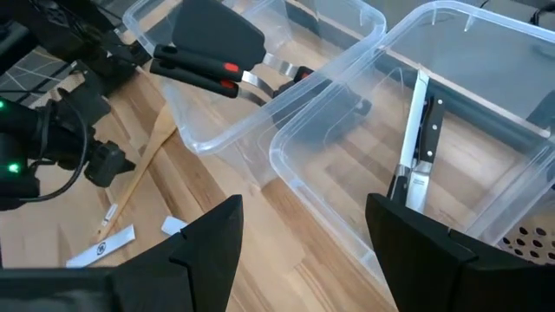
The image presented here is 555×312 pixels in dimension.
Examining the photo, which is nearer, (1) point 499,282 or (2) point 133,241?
(1) point 499,282

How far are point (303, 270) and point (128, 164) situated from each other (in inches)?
12.95

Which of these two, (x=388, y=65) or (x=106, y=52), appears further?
(x=106, y=52)

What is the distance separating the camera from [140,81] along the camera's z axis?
649 millimetres

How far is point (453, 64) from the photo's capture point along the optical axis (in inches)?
13.51

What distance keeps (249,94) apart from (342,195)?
19.8cm

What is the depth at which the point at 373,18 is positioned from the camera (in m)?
0.305

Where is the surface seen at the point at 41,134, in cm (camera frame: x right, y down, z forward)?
(-30.2, -2.6, 34.7)

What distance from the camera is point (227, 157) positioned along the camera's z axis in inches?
12.59

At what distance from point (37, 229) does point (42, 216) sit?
0.083 ft

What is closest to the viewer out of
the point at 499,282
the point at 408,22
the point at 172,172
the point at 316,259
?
the point at 499,282

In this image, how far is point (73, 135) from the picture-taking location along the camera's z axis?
38.5 cm

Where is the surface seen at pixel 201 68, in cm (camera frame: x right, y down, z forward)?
(-10.9, -11.8, 37.9)

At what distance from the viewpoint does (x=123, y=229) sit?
469 mm

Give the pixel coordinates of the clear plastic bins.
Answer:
(451, 113)

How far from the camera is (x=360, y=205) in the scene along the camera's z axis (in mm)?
373

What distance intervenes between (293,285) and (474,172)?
26.9cm

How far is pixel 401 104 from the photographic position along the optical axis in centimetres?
42.2
